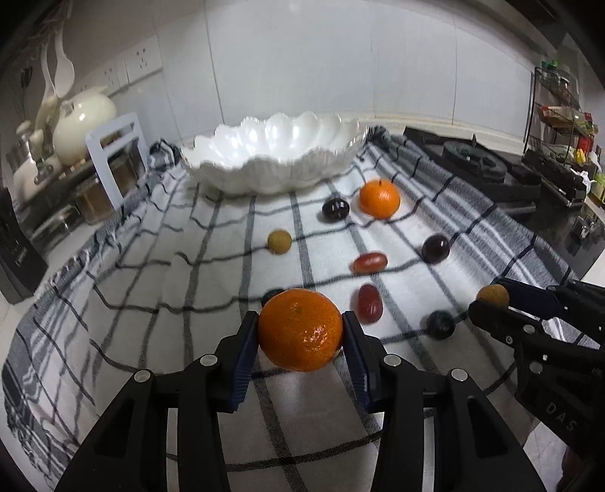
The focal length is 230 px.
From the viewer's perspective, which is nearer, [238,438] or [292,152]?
[238,438]

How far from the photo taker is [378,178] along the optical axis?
1.018ft

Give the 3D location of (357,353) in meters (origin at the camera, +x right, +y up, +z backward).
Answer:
(0.023, -0.038, -0.085)

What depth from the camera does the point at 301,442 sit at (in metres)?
0.102

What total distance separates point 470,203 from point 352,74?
1.240 feet

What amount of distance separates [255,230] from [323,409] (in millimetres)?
183

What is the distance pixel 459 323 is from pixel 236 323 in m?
0.171

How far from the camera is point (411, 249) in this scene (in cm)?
20.2

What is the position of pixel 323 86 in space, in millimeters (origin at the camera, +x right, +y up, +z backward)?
(49, 359, -393)

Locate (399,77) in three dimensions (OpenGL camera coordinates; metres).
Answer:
(0.229, 0.411, -0.378)

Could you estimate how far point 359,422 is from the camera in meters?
0.107

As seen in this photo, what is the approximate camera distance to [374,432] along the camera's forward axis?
3.97 inches

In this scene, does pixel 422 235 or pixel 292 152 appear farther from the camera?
pixel 292 152

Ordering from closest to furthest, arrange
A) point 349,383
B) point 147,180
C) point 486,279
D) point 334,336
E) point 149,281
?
point 334,336 < point 349,383 < point 486,279 < point 149,281 < point 147,180

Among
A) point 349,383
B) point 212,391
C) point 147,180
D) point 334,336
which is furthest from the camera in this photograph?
point 147,180

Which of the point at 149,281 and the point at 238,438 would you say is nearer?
the point at 238,438

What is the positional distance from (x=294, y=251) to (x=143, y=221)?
0.236m

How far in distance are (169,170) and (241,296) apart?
0.365 m

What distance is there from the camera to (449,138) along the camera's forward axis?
1.090ft

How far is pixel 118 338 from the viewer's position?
154 millimetres

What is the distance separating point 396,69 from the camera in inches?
14.34

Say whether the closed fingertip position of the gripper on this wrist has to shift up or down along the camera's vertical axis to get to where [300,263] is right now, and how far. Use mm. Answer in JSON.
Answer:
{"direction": "up", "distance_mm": 29}

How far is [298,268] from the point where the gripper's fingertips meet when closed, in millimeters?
73

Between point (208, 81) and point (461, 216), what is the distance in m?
0.500

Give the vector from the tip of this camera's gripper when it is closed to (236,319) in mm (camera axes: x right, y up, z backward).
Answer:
(-48, -13, -36)

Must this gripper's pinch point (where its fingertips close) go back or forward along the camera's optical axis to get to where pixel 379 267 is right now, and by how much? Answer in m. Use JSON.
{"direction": "forward", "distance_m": 0.053}

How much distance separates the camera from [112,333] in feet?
0.518
